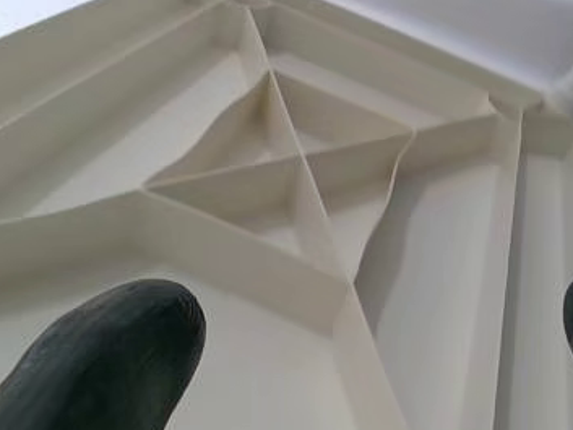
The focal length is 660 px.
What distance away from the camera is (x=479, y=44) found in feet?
1.824

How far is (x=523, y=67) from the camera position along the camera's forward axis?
0.549 metres

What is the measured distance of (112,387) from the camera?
0.074 meters

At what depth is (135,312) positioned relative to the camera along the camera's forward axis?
0.085 m

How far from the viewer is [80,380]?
70mm

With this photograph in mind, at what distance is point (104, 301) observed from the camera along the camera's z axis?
0.087 m

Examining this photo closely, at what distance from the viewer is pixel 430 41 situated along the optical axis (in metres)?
0.571

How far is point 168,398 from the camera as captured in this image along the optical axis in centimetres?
8.9
